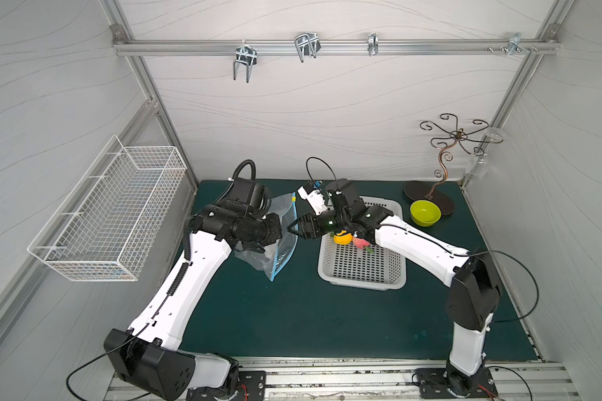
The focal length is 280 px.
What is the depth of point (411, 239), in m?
0.562
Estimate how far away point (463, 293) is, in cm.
47.1
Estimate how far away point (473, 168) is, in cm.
108.2
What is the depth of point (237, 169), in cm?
59.1
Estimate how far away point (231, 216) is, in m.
0.504
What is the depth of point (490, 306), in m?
0.513
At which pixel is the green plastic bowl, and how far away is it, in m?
(425, 213), 1.118 m
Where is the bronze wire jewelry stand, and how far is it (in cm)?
(414, 191), 118.3 cm
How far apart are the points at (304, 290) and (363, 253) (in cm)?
24.8
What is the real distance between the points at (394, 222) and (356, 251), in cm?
42.7
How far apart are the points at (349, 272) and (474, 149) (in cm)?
55.1
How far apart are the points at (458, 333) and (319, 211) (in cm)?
40.8
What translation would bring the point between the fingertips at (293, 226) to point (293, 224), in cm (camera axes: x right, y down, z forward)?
0.4, -0.7, -4.7
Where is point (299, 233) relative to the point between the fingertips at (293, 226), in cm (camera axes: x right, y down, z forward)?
1.9, 1.5, -5.3
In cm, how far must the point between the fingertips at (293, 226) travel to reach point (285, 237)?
6.9
